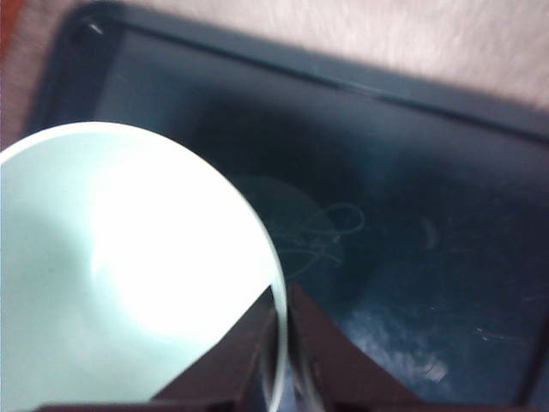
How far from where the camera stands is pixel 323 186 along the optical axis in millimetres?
165

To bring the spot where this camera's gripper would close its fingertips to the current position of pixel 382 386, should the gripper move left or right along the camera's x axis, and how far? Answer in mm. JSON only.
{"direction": "right", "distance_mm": 17}

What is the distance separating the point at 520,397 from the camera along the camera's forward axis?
14.2 centimetres

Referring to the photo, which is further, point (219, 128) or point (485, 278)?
point (219, 128)

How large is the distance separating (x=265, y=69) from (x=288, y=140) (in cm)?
3.4

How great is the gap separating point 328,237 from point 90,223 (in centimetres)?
9.8

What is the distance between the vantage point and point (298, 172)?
0.169 metres

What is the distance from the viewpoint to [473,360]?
0.483 ft

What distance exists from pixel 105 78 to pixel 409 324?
7.21 inches

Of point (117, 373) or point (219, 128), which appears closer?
point (117, 373)

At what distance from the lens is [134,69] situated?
0.192 meters

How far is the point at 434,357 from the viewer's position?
0.151 metres

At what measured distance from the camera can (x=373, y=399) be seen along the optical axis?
6.6 cm

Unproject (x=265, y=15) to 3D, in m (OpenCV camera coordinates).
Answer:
(-0.007, -0.086, 0.177)

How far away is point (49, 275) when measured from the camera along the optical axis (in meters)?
0.155

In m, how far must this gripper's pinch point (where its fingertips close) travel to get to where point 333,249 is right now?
0.046

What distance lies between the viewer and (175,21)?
185mm

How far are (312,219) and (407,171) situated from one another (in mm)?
43

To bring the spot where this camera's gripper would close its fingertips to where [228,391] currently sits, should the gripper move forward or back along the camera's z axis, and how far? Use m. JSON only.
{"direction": "back", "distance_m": 0.054}

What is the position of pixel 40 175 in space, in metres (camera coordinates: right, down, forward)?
(-0.083, -0.010, 0.134)

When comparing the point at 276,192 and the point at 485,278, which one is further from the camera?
the point at 276,192

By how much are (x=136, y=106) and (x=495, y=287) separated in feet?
0.581

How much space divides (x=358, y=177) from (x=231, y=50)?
0.269ft

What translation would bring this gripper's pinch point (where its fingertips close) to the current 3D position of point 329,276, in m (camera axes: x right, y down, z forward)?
(0.019, 0.001, 0.040)

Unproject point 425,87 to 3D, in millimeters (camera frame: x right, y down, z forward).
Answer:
(58, -47, 156)
